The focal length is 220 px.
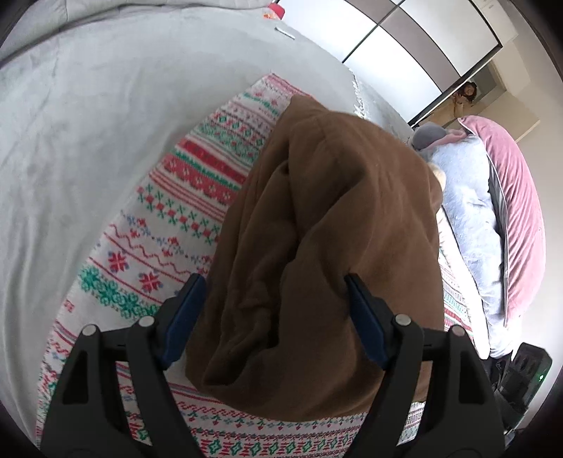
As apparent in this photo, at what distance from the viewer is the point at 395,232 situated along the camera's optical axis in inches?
5.57

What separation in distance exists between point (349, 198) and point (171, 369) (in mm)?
154

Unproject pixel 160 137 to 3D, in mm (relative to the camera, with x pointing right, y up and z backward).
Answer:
(-108, 86, -180)

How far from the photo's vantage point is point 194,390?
0.366 ft

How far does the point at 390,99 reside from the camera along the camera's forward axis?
152.9 cm

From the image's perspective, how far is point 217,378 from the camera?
0.09 m

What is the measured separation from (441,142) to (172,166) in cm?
52.0

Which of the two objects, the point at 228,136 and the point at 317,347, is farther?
the point at 228,136

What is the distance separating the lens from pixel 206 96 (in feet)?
0.77

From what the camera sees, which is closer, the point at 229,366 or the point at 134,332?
the point at 134,332

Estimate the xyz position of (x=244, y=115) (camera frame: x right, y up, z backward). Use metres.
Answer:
(-0.035, 0.139, -0.250)

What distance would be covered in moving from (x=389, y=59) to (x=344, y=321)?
2.09 meters

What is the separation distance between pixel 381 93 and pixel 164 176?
207.8cm

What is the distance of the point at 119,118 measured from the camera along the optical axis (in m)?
0.16

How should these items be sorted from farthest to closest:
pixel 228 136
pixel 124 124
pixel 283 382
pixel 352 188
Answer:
1. pixel 228 136
2. pixel 124 124
3. pixel 352 188
4. pixel 283 382

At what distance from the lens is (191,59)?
25.4cm

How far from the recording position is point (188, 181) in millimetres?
178

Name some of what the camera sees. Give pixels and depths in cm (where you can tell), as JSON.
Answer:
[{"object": "light blue pillow", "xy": [468, 218]}, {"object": "grey bedsheet", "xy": [88, 123]}, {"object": "patterned blanket", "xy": [158, 224], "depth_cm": 15.1}, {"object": "brown garment", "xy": [334, 196], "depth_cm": 11.9}]
